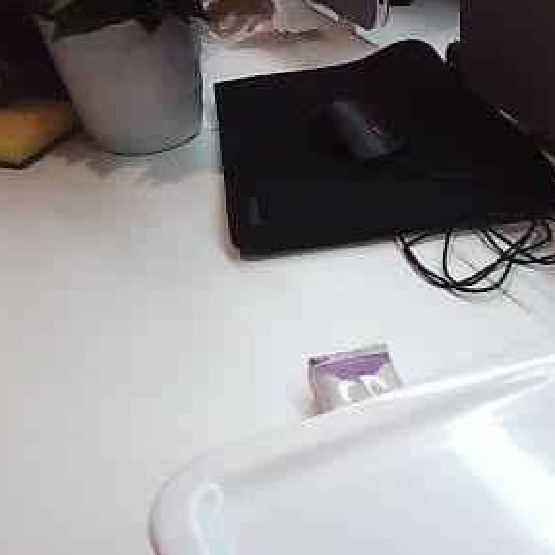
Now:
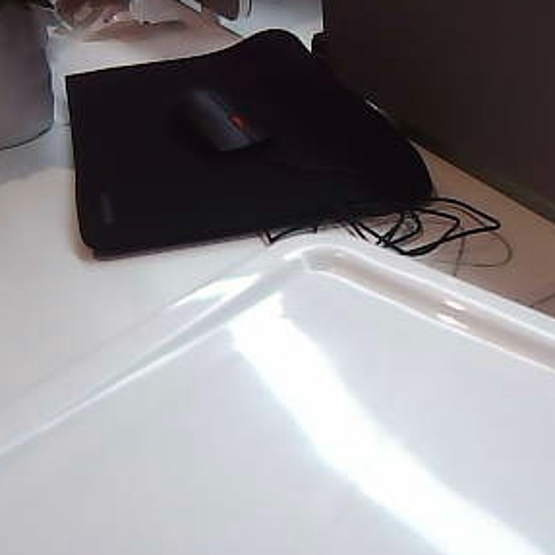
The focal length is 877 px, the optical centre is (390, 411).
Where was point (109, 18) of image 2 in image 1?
[253, 27]
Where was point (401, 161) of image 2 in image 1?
[534, 171]
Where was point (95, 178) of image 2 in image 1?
[243, 183]
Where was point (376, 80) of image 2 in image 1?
[510, 90]
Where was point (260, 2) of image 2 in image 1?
[396, 12]
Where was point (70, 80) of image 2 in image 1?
[218, 87]
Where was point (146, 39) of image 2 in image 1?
[285, 48]
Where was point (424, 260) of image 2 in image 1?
[554, 269]
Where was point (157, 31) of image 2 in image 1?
[297, 41]
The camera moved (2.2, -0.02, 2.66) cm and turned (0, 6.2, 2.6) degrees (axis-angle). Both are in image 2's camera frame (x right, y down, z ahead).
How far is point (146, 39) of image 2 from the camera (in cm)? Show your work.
Match in image 1: (285, 48)
Lens distortion: small
With the camera's turn undone = (285, 48) rotated by (0, -6.2, -2.6) degrees = (170, 48)
Disparity in x = 170 - 146 = 24 px
Pixels from centre = 170 - 390 = -220 px
Depth = (focal length * move right - pixels from centre * move ahead) / disparity = (877 * 2.2 - (-220) * 2.66) / 24 = (1929.4 - (-585.2)) / 24 = 2514.6 / 24 = 104.8 cm
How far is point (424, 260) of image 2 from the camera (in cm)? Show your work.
Match in image 1: (554, 269)
Lens distortion: small
With the camera's turn undone = (554, 269) rotated by (0, -6.2, -2.6) degrees = (451, 266)
Disparity in x = 451 - 424 = 27 px
Pixels from centre = 451 - 390 = 61 px
Depth = (focal length * move right - pixels from centre * move ahead) / disparity = (877 * 2.2 - 61 * 2.66) / 27 = (1929.4 - 162.26) / 27 = 1767.14 / 27 = 65.4 cm
